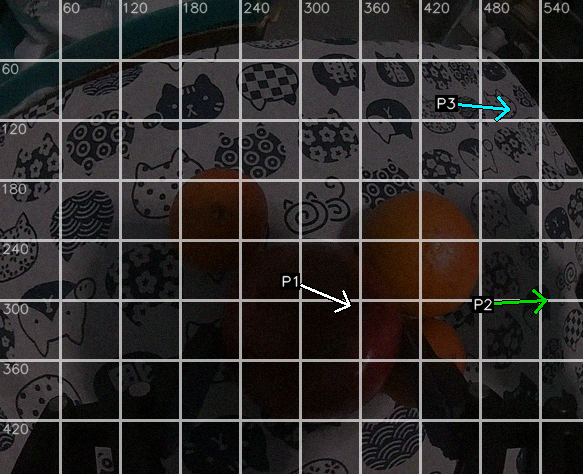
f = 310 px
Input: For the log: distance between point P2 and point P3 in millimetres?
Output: 192
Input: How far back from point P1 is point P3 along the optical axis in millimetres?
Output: 145
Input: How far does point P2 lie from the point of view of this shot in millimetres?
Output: 176
